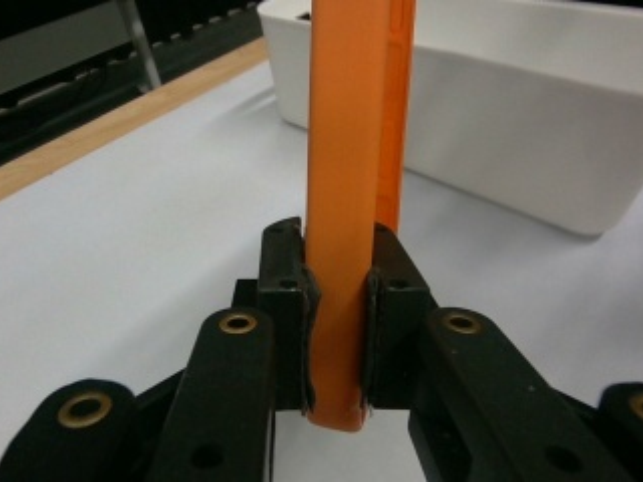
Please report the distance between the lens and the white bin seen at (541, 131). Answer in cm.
Close to 24.2 cm.
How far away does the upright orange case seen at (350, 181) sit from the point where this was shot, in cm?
The camera is 8.1 cm from the upright orange case seen at (350, 181).
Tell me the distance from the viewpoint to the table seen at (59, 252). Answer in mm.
Roughly 288 mm from the viewpoint.
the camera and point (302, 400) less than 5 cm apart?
nope
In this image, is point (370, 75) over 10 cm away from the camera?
nope
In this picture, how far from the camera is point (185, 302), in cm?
Roughly 25.2 cm.
